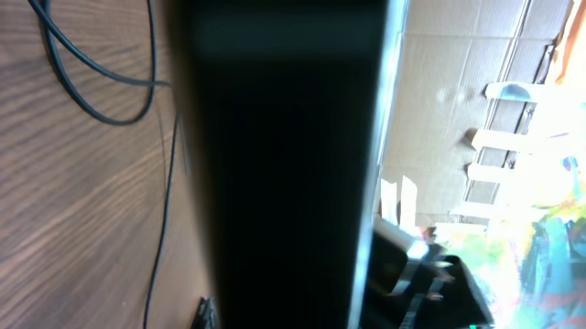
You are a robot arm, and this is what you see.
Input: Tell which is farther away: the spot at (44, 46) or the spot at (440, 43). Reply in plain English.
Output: The spot at (440, 43) is farther.
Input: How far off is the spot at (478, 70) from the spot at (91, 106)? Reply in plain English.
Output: They're about 38.0 inches apart.
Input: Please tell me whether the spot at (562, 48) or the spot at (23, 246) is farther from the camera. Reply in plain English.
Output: The more distant is the spot at (562, 48).
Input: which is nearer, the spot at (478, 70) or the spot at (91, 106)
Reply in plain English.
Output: the spot at (91, 106)
